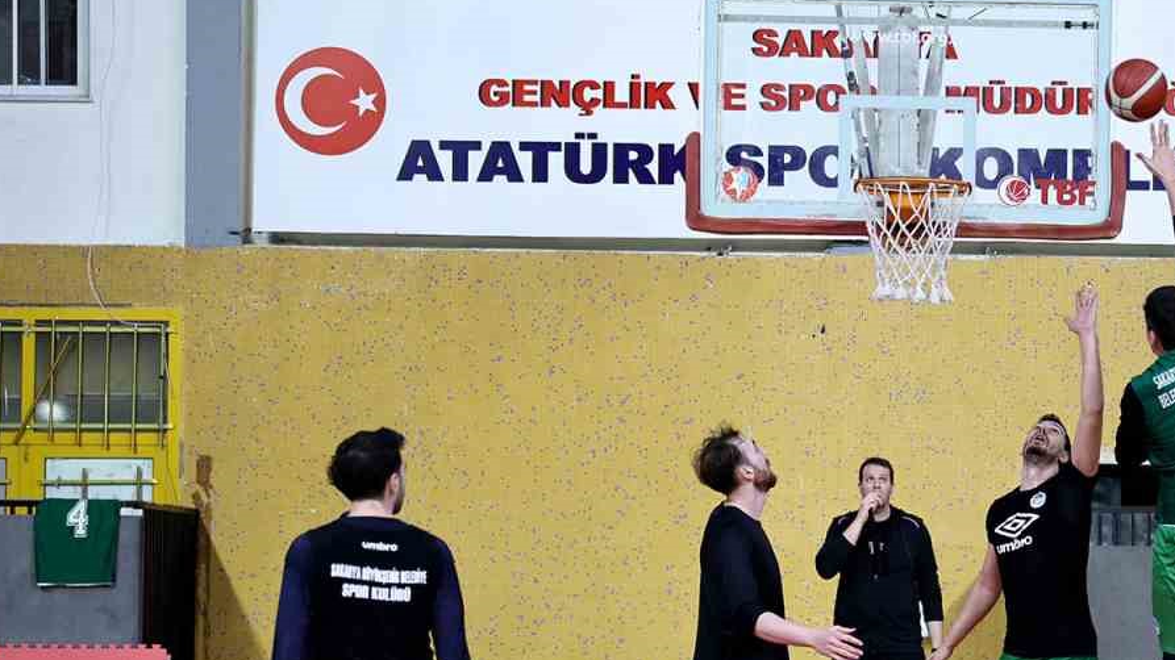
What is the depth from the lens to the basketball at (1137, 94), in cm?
859.4
